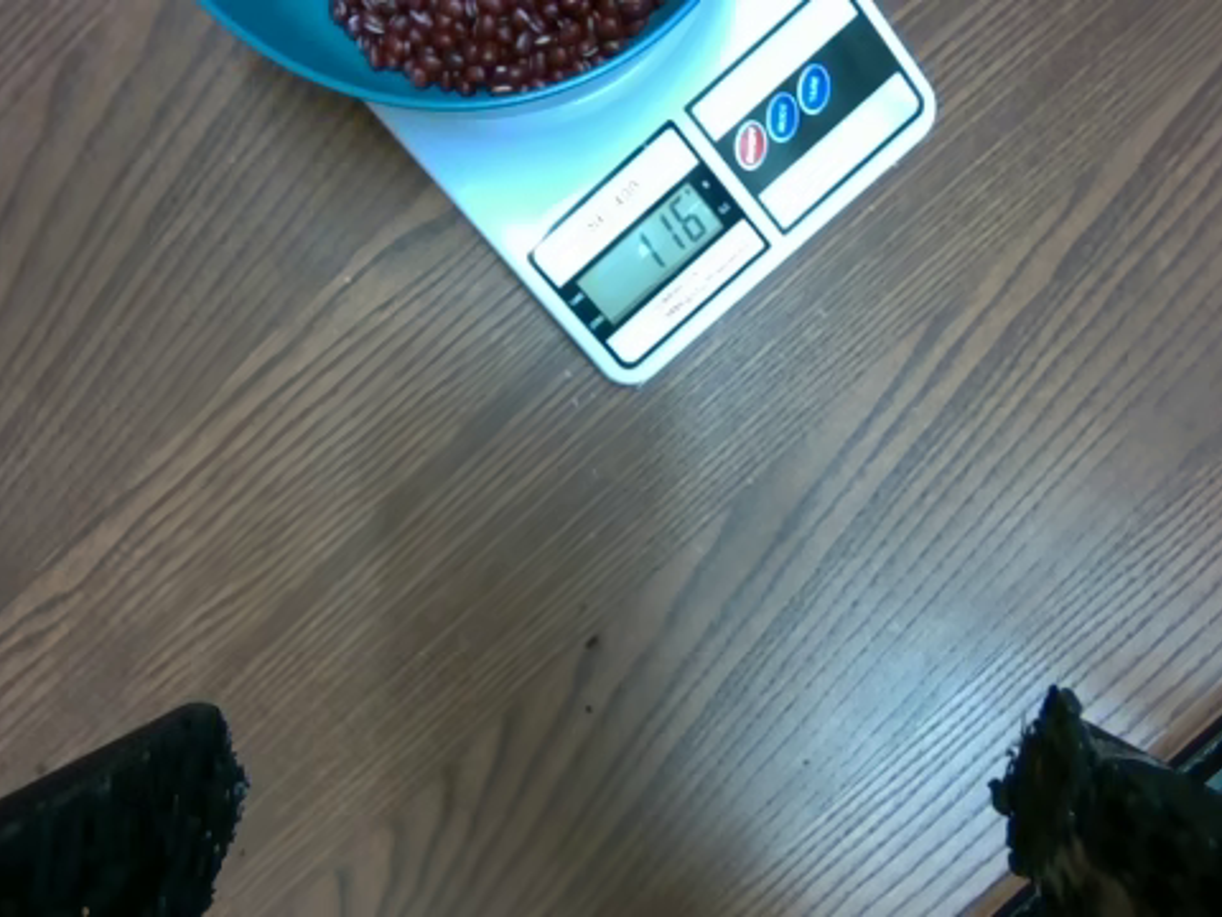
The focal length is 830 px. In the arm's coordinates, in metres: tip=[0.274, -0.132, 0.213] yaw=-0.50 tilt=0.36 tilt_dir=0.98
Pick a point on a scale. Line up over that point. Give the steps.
Scale: at (653, 182)
Going straight down, the gripper lands at: (619, 492)
Error right in the picture ~ 0.011 m
Error up in the picture ~ 0.110 m
Picture right, in the arm's axes = (cos(yaw), sin(yaw)) = (cos(-0.50), sin(-0.50)) = (0.878, -0.479)
Picture up, in the arm's axes = (-sin(yaw), cos(yaw)) = (0.479, 0.878)
Move = error right * picture right + error up * picture up = 0.011 * (0.878, -0.479) + 0.110 * (0.479, 0.878) = (0.062, 0.091) m
Target = tip + move = (0.274, -0.132) + (0.062, 0.091) = (0.336, -0.041) m
Distance to move = sqrt(0.062**2 + 0.091**2) = 0.110 m
Lined up already (within 0.02 m)? 0.110 >= 0.02, so no
